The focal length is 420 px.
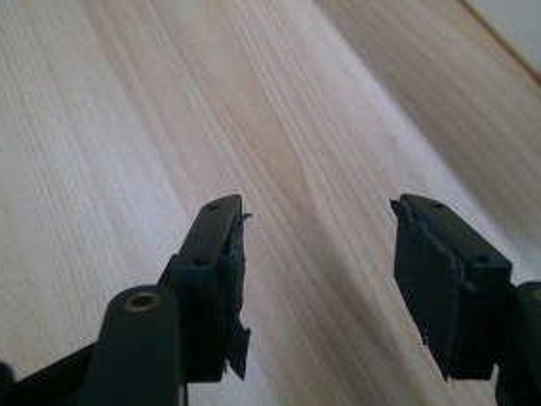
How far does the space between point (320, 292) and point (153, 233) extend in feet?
0.210

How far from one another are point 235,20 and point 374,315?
0.422 feet

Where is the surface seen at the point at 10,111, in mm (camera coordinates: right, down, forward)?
(-112, -39, 180)

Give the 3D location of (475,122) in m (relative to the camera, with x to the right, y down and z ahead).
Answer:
(0.072, -0.028, 0.142)

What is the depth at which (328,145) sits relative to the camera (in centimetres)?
14.9

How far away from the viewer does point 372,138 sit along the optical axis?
14.7cm

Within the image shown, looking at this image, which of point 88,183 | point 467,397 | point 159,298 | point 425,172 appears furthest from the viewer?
point 88,183

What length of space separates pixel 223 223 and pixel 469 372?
0.053 meters

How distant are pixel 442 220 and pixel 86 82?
0.514ft

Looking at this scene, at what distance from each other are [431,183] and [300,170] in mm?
45

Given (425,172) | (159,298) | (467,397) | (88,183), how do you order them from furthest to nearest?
1. (88,183)
2. (425,172)
3. (467,397)
4. (159,298)

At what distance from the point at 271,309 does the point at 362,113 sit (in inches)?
3.03

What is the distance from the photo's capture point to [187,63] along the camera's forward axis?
0.170 m

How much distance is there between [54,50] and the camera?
0.186 meters

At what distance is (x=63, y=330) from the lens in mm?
148

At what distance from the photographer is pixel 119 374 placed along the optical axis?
0.173 feet

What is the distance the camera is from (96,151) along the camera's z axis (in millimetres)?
166

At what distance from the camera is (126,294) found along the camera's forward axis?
69 millimetres

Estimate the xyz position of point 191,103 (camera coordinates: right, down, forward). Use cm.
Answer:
(-3.1, -3.9, 16.4)

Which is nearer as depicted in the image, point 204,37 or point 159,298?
point 159,298

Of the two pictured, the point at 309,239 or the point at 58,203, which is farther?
the point at 58,203

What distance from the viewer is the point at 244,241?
144mm

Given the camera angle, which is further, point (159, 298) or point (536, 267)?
point (536, 267)
